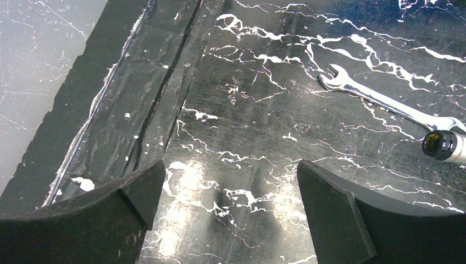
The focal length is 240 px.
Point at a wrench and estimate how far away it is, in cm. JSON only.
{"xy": [342, 82], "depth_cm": 28.6}
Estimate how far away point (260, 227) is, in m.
0.249
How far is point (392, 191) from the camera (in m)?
0.255
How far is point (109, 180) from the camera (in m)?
0.270
